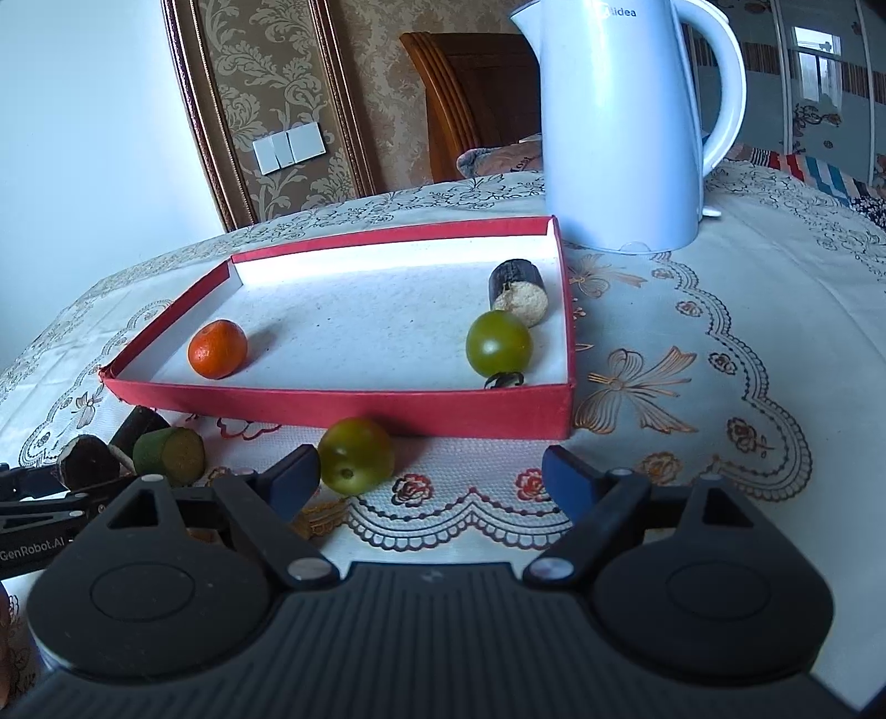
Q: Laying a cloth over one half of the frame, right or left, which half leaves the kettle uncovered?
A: left
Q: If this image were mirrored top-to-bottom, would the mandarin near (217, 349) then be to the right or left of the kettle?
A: left
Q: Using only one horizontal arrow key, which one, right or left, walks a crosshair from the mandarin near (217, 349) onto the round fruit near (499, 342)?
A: right
